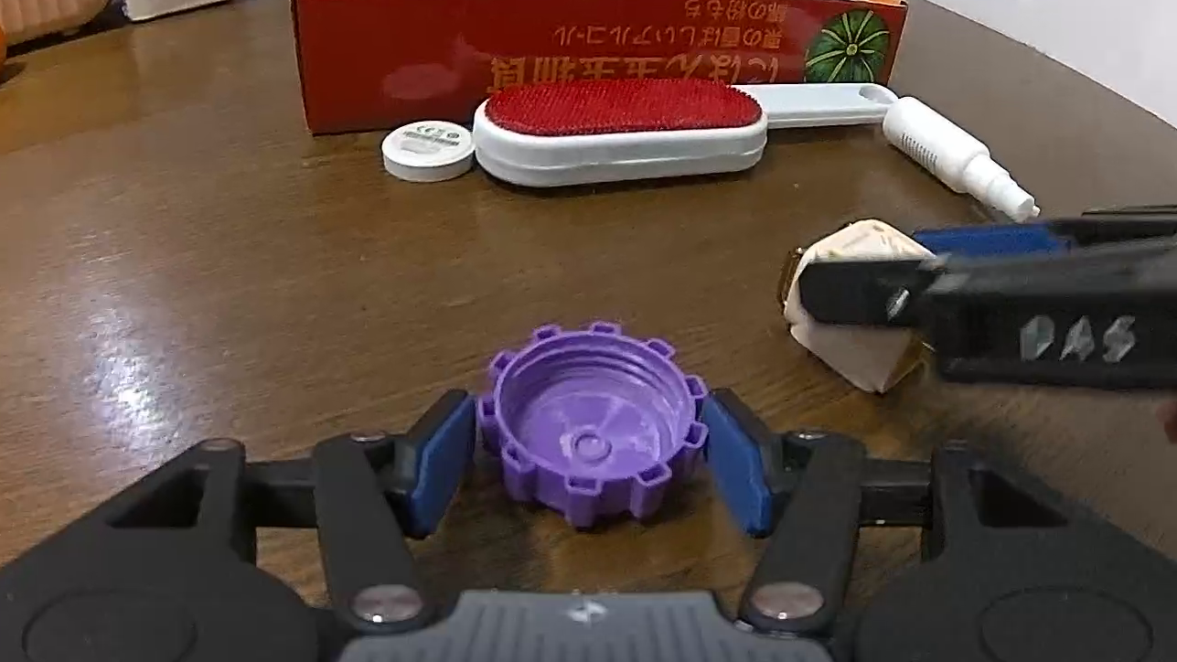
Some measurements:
### If you index the photo as a matrix with rows counted from the top, does the purple cap near column 594, row 441 sit in a later row than the white spray bottle near column 951, row 157?
(A) yes
(B) no
(A)

### If the white spray bottle near column 951, row 157 tows the purple cap near column 594, row 441 behind it, which way is the pair heading in the image, right or left?
(A) left
(B) right
(B)

